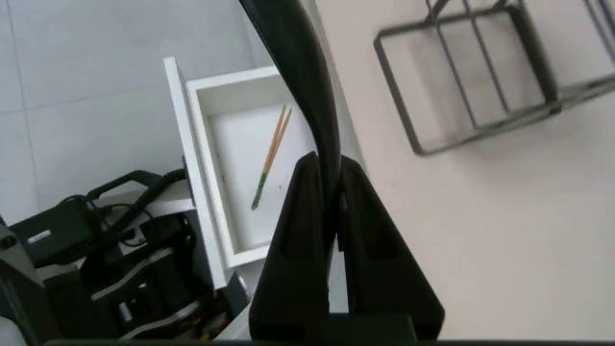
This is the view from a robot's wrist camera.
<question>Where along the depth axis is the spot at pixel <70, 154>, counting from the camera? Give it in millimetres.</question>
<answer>945 millimetres.</answer>
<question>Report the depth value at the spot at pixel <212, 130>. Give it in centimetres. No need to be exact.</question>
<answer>65 centimetres.</answer>
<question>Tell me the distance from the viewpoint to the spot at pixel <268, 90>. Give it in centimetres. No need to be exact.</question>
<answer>60 centimetres.</answer>
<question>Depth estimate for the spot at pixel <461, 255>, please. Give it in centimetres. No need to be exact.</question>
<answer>24 centimetres.</answer>
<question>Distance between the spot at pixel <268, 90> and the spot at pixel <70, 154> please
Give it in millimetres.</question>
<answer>737 millimetres.</answer>
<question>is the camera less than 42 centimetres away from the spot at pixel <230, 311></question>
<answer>No.</answer>
